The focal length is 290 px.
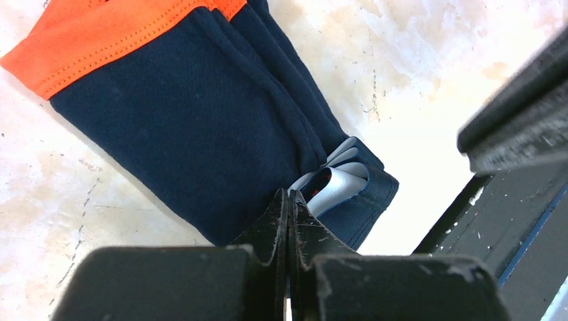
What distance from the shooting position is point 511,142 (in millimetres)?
80

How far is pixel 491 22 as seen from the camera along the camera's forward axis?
0.214 m

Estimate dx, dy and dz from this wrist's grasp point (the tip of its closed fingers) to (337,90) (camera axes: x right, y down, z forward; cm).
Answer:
(2.9, -6.1, 2.3)

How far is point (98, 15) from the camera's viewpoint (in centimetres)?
11.9

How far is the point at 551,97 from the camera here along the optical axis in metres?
0.072

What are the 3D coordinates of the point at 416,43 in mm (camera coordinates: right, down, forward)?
(85, -78, 191)

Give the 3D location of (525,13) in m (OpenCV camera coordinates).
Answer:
(0.186, -0.116, 0.225)

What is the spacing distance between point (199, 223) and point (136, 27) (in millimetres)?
91

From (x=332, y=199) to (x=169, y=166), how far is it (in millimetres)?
77

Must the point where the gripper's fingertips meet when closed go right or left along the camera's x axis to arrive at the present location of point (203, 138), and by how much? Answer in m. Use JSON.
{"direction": "left", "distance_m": 0.040}

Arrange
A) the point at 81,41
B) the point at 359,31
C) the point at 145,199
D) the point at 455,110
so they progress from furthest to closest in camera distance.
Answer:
the point at 455,110, the point at 359,31, the point at 145,199, the point at 81,41

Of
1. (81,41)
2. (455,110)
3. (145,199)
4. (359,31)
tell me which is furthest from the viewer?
(455,110)

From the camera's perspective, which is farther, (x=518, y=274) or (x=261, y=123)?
(x=518, y=274)

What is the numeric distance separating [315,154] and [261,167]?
30mm

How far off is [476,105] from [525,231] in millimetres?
108

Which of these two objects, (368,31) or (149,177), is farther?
(368,31)

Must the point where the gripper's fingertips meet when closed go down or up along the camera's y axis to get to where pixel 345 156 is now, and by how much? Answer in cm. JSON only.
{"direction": "up", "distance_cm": 2.1}

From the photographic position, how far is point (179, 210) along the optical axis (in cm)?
13.6

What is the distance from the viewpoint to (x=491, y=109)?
8.4 centimetres

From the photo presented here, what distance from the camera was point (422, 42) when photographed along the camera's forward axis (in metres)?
0.193

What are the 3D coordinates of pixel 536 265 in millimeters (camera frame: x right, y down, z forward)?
(195, 82, 225)

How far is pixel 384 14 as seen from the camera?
183 millimetres

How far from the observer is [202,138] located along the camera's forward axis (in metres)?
0.136

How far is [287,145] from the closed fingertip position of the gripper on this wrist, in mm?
27

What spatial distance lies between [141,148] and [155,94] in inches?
0.98

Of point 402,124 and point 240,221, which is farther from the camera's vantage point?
point 402,124

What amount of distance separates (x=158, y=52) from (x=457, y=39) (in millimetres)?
196
